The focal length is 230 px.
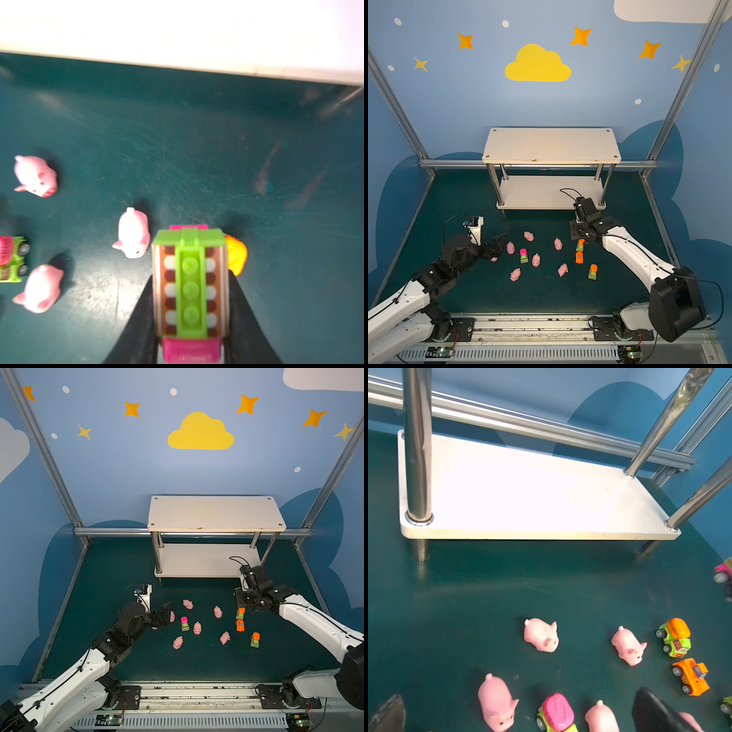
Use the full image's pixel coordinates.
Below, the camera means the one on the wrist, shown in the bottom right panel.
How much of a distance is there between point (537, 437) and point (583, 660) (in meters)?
0.42

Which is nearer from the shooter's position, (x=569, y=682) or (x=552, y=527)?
(x=569, y=682)

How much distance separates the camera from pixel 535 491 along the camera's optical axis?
372 millimetres

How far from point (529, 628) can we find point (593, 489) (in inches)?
11.27

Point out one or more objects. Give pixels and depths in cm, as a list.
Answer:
- pig [497, 704]: 20.0 cm
- pink-topped green truck [559, 721]: 21.0 cm

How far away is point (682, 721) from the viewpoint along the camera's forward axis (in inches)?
3.02

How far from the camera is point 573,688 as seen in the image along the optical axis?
0.885 ft

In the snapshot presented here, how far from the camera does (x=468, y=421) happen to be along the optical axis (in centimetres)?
41.9

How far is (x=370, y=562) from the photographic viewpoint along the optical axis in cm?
24.8

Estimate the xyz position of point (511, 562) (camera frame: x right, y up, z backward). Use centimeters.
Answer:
(-6.1, -2.1, -34.7)

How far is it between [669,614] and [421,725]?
414 mm

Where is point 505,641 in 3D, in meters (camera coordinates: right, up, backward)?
(-0.056, -0.105, -0.266)

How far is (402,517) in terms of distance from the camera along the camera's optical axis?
0.23 meters

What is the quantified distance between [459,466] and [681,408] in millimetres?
405

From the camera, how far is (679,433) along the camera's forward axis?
2.419 feet

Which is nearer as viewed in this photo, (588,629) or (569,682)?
(569,682)

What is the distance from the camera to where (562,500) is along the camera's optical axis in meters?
0.39

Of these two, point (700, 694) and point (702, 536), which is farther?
point (702, 536)
